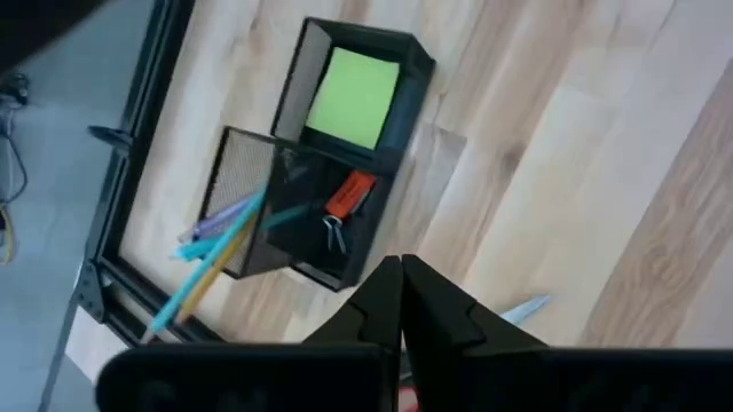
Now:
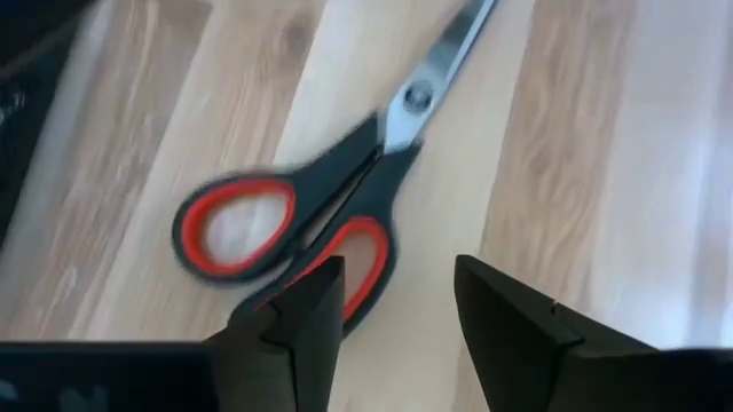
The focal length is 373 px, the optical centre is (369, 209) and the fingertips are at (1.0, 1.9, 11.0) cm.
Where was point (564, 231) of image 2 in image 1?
[664, 297]
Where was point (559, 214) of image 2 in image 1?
[664, 285]
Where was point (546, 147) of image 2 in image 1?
[665, 243]
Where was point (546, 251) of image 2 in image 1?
[648, 305]
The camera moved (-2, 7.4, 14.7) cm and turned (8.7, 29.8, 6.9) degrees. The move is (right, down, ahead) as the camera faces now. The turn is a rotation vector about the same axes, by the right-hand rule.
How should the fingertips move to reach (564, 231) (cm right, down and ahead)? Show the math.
Same point in image 1: (664, 297)
Lens distortion: small
Corrected for the turn = (664, 297) rotated by (-8.7, -29.8, -6.9) degrees = (440, 314)
Shift in x = 440 − 564 = -124 px
Pixels from centre = 440 − 369 = 71 px
Depth = (focal length × move right − pixels from centre × move ahead) / shift = (373 × (-2) − 71 × 14.7) / (-124) = (-746 − 1043.7) / (-124) = -1789.7 / (-124) = 14.4 cm
Right of the camera = (x − centre x) × depth / focal length = (564 − 369) × 14.4 / 373 = 7.5 cm
Down from the camera = (y − centre y) × depth / focal length = (231 − 209) × 14.4 / 373 = 0.8 cm
From the fingertips = (right, down, depth) − fingertips = (7.5, 0.8, 14.4) − (1.0, 1.9, 11.0) = (6.5, -1.1, 3.4) cm
Would closing now pinch that exact spot? no
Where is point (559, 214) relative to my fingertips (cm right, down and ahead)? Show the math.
Same point in image 1: (664, 285)
Lens distortion: small
Corrected for the turn = (664, 285) rotated by (-8.7, -29.8, -6.9) degrees = (438, 304)
Shift in x = 438 − 559 = -121 px
Pixels from centre = 438 − 369 = 69 px
Depth = (focal length × move right − pixels from centre × move ahead) / shift = (373 × (-2) − 69 × 14.7) / (-121) = (-746 − 1014.3) / (-121) = -1760.3 / (-121) = 14.5 cm
Right of the camera = (x − centre x) × depth / focal length = (559 − 369) × 14.5 / 373 = 7.4 cm
Down from the camera = (y − centre y) × depth / focal length = (214 − 209) × 14.5 / 373 = 0.2 cm
From the fingertips = (right, down, depth) − fingertips = (7.4, 0.2, 14.5) − (1.0, 1.9, 11.0) = (6.4, -1.7, 3.5) cm
Would closing now pinch that exact spot? no
